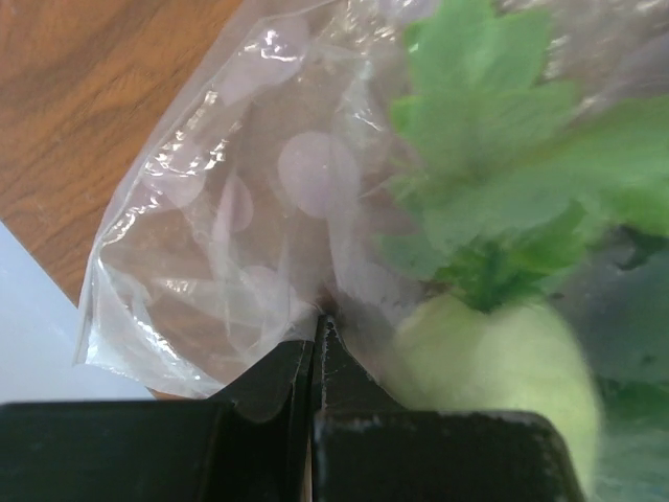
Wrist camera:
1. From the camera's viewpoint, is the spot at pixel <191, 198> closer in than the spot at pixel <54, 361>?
Yes.
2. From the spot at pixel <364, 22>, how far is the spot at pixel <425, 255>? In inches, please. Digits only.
2.5
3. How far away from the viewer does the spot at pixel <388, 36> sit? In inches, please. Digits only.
3.7
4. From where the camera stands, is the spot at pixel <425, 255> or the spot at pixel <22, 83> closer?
spot at pixel <425, 255>
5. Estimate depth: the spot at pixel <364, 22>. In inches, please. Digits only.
3.7
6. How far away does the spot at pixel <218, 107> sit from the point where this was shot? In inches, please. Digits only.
4.7
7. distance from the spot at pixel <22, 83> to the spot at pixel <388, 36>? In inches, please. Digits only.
5.4
